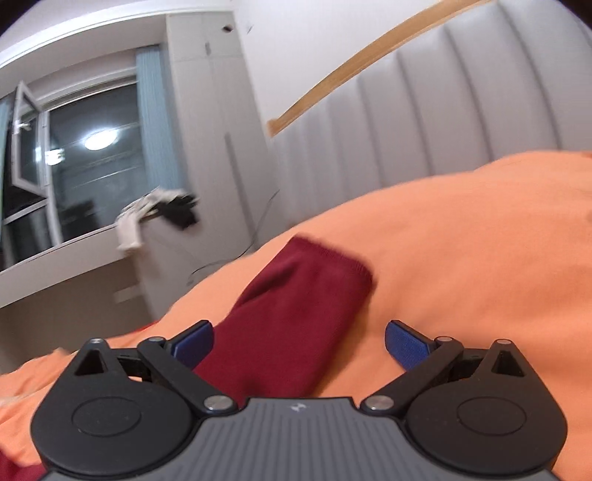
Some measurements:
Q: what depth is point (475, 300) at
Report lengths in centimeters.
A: Approximately 11.8 cm.
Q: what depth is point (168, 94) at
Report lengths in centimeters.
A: Approximately 168.1 cm.
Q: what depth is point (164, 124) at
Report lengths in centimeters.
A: Approximately 180.2 cm.
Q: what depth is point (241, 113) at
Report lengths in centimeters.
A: Approximately 167.1 cm.
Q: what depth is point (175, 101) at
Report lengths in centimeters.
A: Approximately 150.4 cm.
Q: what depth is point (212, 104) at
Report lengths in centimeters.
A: Approximately 156.9 cm.
